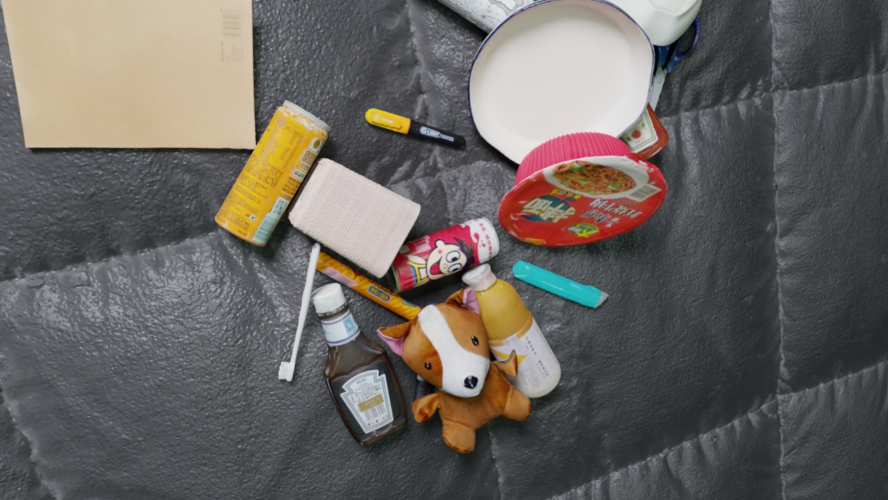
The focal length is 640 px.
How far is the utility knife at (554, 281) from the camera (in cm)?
84.5
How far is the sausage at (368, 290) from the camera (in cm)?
74.6
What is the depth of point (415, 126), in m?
0.72
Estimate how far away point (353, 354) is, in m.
0.73
